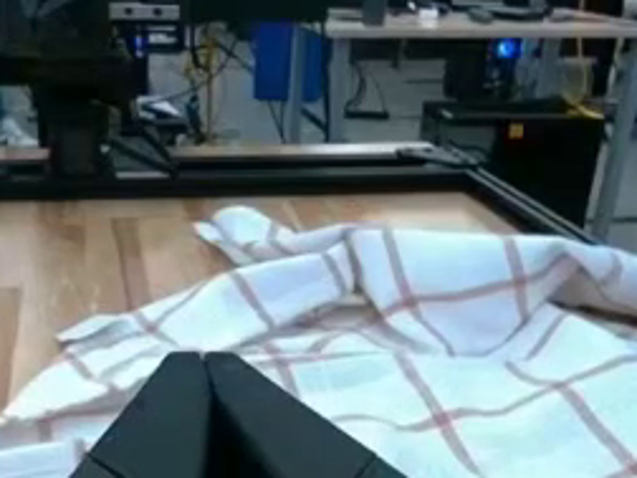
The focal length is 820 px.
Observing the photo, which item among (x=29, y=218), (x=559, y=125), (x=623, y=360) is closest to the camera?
(x=623, y=360)

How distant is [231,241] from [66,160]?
0.637 feet

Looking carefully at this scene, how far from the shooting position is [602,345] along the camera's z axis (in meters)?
0.495

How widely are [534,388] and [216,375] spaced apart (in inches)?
15.45

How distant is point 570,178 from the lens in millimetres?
2901

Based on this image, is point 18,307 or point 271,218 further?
point 271,218

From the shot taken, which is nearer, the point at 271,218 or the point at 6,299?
the point at 6,299

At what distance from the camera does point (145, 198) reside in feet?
2.412

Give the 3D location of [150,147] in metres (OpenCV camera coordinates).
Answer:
(-0.163, -0.089, 0.784)

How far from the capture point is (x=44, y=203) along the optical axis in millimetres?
710

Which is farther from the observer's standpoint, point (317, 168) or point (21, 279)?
point (317, 168)

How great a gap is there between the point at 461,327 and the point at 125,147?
0.396 meters

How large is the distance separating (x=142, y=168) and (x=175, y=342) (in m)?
0.339

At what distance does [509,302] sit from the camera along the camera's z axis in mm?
519

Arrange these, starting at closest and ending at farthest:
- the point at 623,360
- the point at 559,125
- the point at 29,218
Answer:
the point at 623,360, the point at 29,218, the point at 559,125

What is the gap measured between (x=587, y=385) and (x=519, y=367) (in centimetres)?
4.0

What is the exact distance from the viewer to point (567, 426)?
0.430 m

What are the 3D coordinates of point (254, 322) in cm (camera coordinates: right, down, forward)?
(-4.0, 5.1, 50.1)

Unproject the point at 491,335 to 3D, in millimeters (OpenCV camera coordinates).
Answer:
(98, 57, 515)

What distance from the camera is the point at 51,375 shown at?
42.9cm

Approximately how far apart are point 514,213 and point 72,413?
0.456 metres

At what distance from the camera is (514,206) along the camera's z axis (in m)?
0.746

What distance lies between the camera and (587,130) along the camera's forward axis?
2.848m
